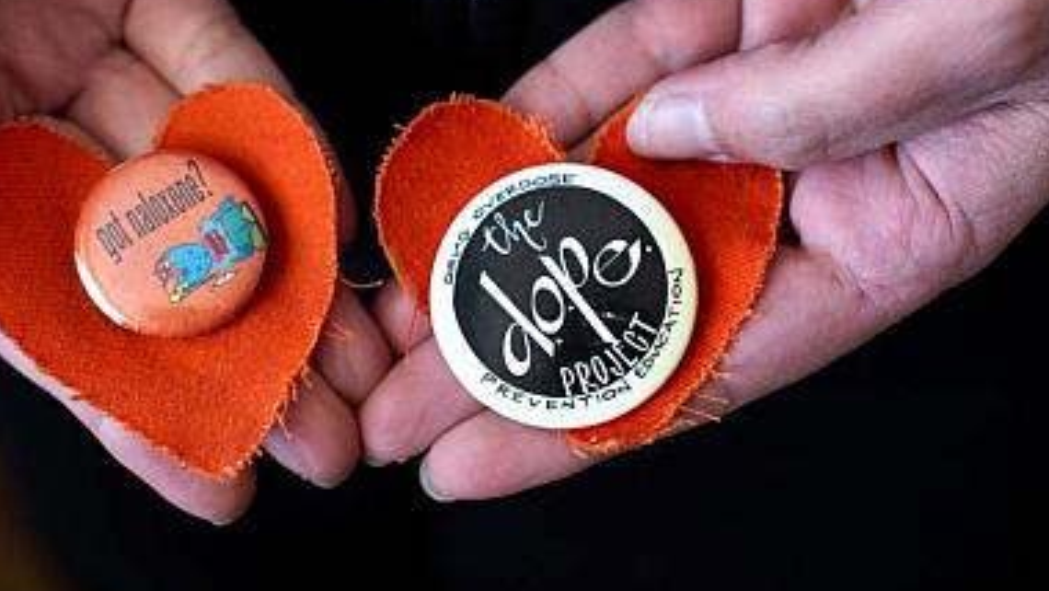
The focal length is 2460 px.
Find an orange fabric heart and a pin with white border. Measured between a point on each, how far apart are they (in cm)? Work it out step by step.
Orange fabric heart: pixel (525, 142), depth ≈ 52.4 cm
Pin with white border: pixel (564, 296), depth ≈ 50.7 cm
Gap in the image plane ≈ 3.3 cm
Depth gap = 52.4 − 50.7 = 1.7 cm
Straight-line distance = √(gap in the image plane² + depth gap²) = √(3.3² + 1.7²) = 3.7 cm
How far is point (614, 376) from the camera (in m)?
0.501
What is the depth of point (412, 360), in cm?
51.1
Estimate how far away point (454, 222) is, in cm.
51.8
